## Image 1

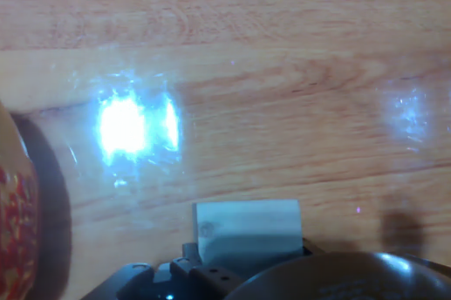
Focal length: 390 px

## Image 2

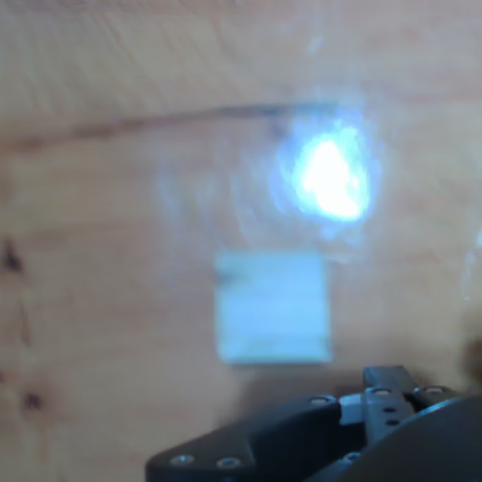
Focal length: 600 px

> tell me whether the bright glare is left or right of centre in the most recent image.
right
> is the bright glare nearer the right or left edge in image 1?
left
